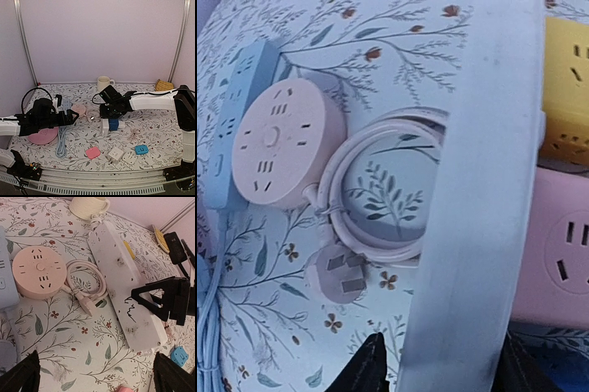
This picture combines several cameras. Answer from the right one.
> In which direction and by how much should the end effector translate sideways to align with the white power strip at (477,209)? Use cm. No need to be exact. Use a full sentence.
The left/right gap between the gripper fingers and the white power strip at (477,209) measures 1 centimeter to the right.
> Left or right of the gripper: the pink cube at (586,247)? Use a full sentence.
With respect to the fingers, the pink cube at (586,247) is located on the right.
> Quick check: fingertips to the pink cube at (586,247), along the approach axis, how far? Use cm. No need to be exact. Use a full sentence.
Looking down the gripper's axis, the fingertips are behind the pink cube at (586,247) by 2 centimeters.
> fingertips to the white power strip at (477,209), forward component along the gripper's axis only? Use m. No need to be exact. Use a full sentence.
The approach depth from the fingertips to the white power strip at (477,209) is about 0.01 meters.
